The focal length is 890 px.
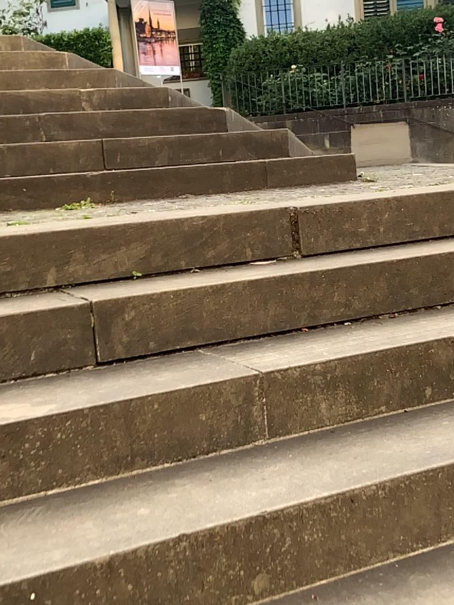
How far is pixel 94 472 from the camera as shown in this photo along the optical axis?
168 cm

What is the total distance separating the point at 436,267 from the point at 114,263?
0.87 metres

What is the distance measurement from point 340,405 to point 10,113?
3.10 metres

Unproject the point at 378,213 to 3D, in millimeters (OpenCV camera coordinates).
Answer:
(456, -269, 2661)

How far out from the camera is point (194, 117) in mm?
4703

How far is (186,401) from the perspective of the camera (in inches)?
69.4

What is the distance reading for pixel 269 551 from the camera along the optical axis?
58.2 inches

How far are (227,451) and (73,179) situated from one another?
234cm

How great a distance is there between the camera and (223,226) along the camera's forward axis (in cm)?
247

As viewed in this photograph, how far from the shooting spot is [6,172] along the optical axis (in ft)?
12.5

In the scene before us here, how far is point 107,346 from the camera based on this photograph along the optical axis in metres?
2.02

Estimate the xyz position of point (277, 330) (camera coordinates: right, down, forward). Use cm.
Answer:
(13, 7, 219)

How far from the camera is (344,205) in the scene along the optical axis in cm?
267

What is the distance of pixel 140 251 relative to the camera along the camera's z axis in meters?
2.33

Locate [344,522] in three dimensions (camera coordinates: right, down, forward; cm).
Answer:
(20, 38, 153)
